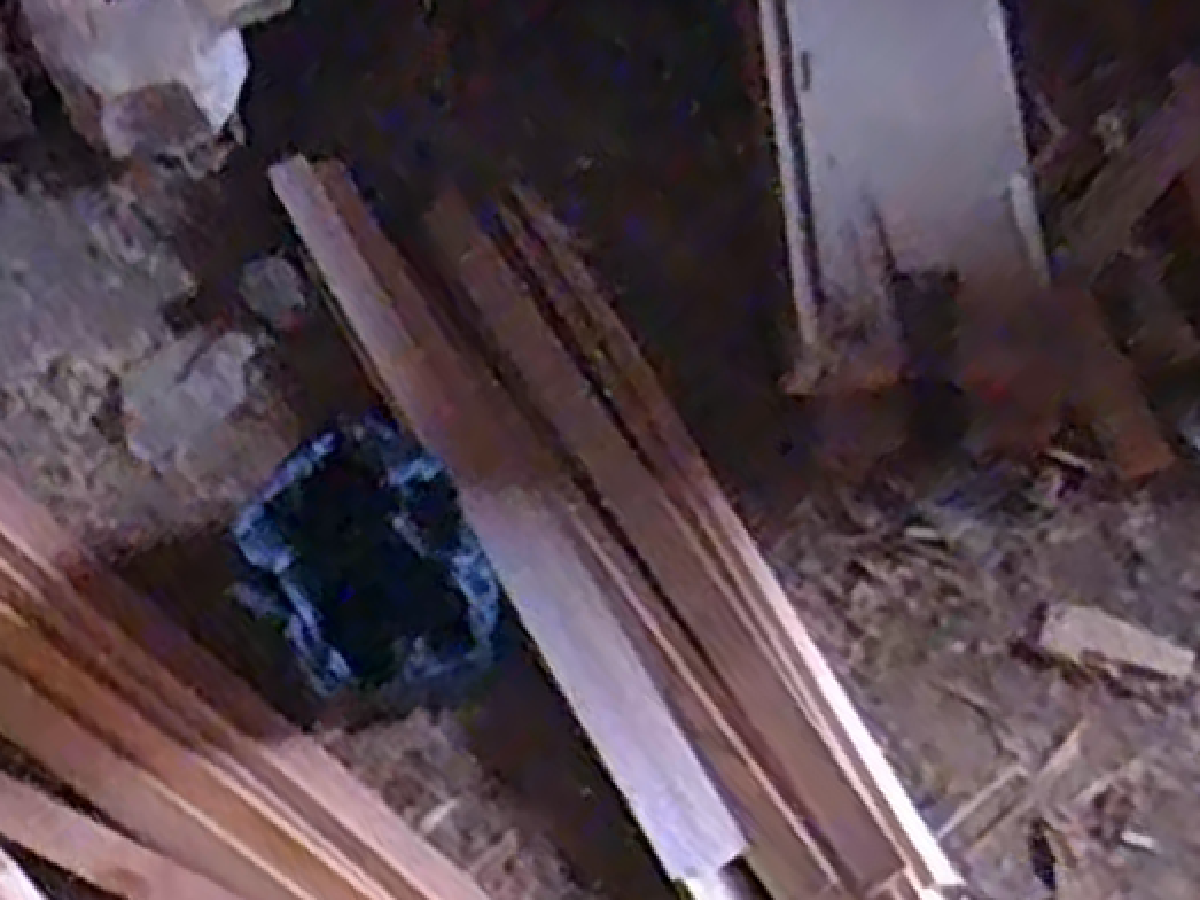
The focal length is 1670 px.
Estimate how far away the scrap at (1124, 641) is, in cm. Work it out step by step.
Edge pixels: (1038, 624), (1194, 667)
True size ≈ 8.9 cm
Size in pixels = √((1194 - 1038)² + (667 - 624)²) = 162 px
Distance from the camera = focal length × true size / size in pixels = 1670 × 8.9 / 162 = 91.7 cm
